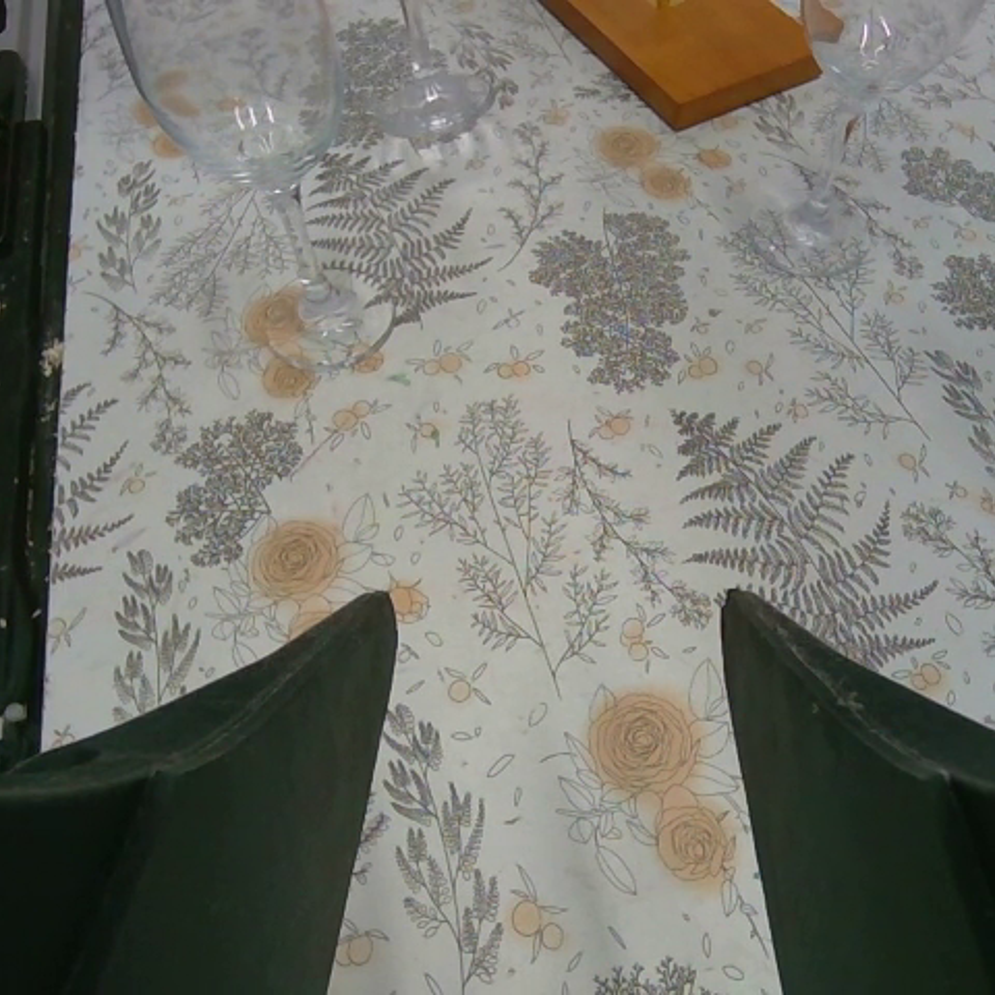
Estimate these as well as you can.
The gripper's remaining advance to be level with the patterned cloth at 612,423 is 21 centimetres.
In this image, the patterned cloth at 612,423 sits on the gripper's right.
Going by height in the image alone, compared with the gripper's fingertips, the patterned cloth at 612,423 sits higher.
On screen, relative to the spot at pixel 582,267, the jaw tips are lower.
